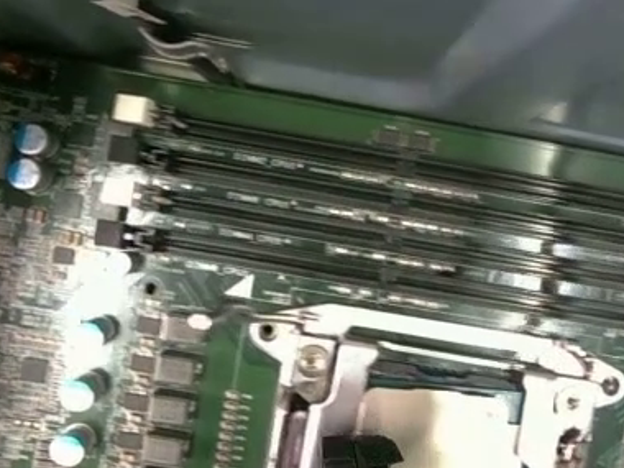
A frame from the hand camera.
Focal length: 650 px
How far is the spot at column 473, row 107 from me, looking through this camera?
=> Somewhere near 0.161m.
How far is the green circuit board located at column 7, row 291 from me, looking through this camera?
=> Somewhere near 0.170m.
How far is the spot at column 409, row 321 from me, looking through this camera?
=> Somewhere near 0.174m.
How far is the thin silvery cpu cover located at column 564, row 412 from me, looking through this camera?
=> Somewhere near 0.172m.
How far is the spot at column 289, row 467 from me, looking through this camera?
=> Somewhere near 0.169m.
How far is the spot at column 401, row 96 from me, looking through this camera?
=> Somewhere near 0.169m.
